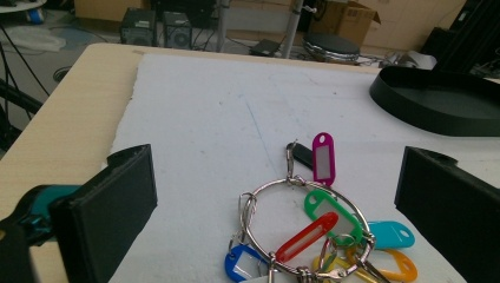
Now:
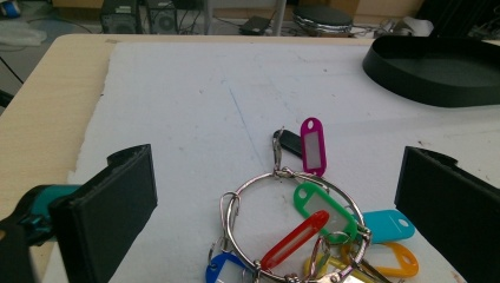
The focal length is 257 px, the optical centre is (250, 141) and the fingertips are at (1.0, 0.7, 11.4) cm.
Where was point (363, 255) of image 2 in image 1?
[367, 256]
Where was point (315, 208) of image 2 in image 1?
[324, 211]
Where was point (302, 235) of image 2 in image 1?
[312, 234]
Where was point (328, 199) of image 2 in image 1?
[336, 206]
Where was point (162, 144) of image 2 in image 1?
[185, 147]
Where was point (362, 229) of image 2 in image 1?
[367, 234]
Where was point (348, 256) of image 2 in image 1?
[354, 257]
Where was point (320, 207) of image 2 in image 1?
[329, 210]
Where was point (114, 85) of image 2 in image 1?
[142, 91]
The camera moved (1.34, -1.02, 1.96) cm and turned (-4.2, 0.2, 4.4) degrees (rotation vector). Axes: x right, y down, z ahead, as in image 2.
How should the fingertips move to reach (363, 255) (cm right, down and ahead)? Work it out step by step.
Match in image 1: (367, 256)
Lens distortion: small
With the camera's turn undone = (367, 256) rotated by (4.2, -0.2, -4.4) degrees = (370, 225)
Shift in y = 225 - 255 = -30 px
Pixels from centre = 225 - 141 = 84 px
Depth = (focal length * move down - pixels from centre * move ahead) / shift = (257 * (-1.02) - 84 * 1.96) / (-30) = (-262.14 - 164.64) / (-30) = -426.78 / (-30) = 14.2 cm
Right of the camera = (x - centre x) * depth / focal length = (363 - 250) * 14.2 / 257 = 6.2 cm
Down from the camera = (y - centre y) * depth / focal length = (255 - 141) * 14.2 / 257 = 6.3 cm
Offset = (right, down, depth) - fingertips = (6.2, 6.3, 14.2) - (1.0, 0.7, 11.4) = (5.2, 5.6, 2.8) cm
Between the fingers? no
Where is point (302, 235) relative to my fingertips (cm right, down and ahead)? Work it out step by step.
Match in image 1: (312, 234)
Lens distortion: small
With the camera's turn undone = (312, 234) rotated by (4.2, -0.2, -4.4) degrees = (316, 208)
Shift in y = 208 - 235 = -27 px
Pixels from centre = 208 - 141 = 67 px
Depth = (focal length * move down - pixels from centre * move ahead) / shift = (257 * (-1.02) - 67 * 1.96) / (-27) = (-262.14 - 131.32) / (-27) = -393.46 / (-27) = 14.6 cm
Right of the camera = (x - centre x) * depth / focal length = (302 - 250) * 14.6 / 257 = 3.0 cm
Down from the camera = (y - centre y) * depth / focal length = (235 - 141) * 14.6 / 257 = 5.3 cm
Offset = (right, down, depth) - fingertips = (3.0, 5.3, 14.6) - (1.0, 0.7, 11.4) = (2.0, 4.6, 3.2) cm
Between the fingers? no
